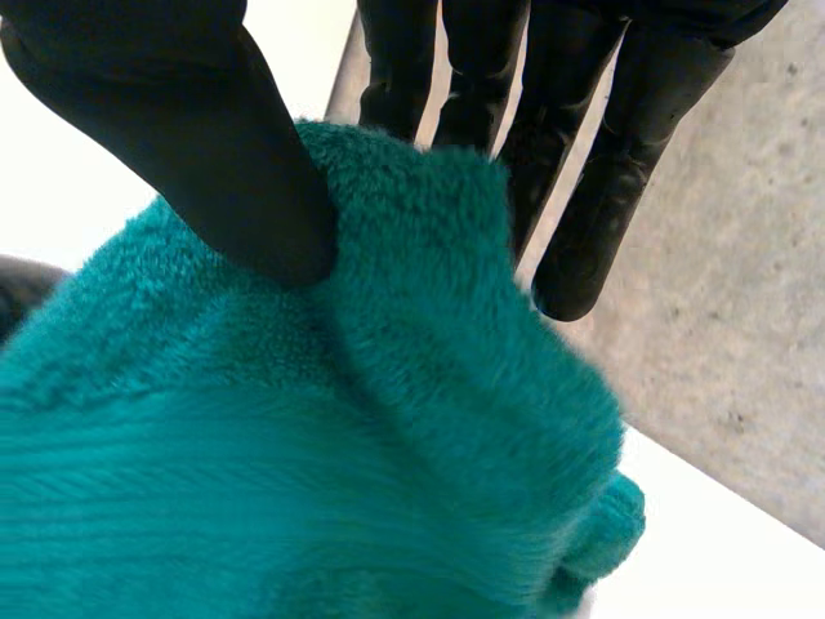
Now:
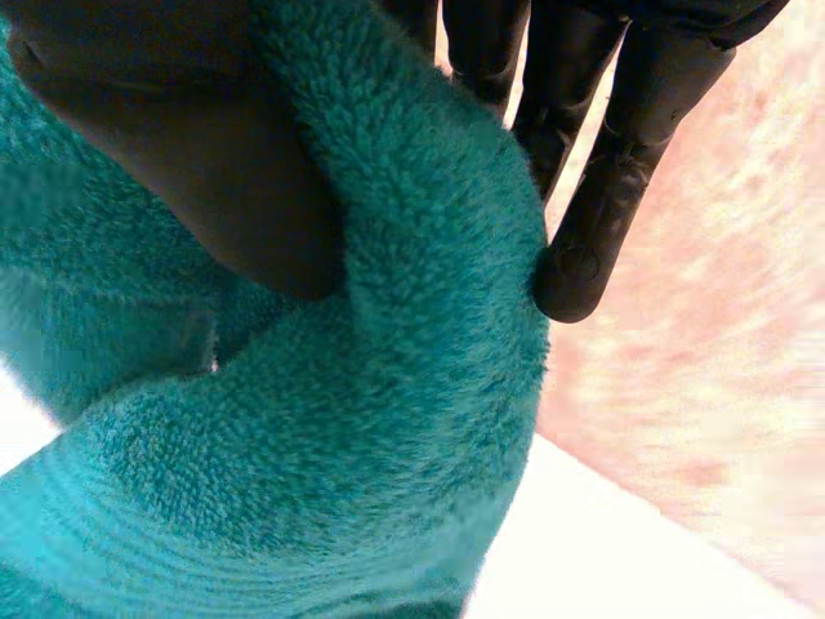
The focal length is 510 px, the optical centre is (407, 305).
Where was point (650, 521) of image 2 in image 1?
[683, 466]
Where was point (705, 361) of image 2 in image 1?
[738, 318]
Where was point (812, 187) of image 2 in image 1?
out of view
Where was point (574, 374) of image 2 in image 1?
[612, 333]
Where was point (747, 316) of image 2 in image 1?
[778, 274]
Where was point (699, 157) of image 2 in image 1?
[734, 125]
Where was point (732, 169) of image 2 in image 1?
[766, 135]
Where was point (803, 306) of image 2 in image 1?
out of view
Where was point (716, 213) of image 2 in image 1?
[749, 177]
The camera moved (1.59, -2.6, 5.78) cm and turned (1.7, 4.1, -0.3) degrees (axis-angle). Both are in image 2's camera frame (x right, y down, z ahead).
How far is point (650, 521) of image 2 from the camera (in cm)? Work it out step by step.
Same point in image 1: (683, 466)
Lens distortion: small
Corrected for the turn = (683, 466) rotated by (-1.7, -4.1, 0.3) degrees = (639, 478)
Shift in y = 478 − 521 = -43 px
Pixels from centre = 478 − 305 = 173 px
Depth = (focal length × move down − pixels from centre × move ahead) ÷ shift = (510 × (-2.6) − 173 × 5.78) ÷ (-43) = (-1326 − 999.94) ÷ (-43) = -2325.94 ÷ (-43) = 54.1 cm
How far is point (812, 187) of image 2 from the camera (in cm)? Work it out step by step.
Same point in image 1: out of view, so can't triangulate
Estimated depth ≈ 47.1 cm
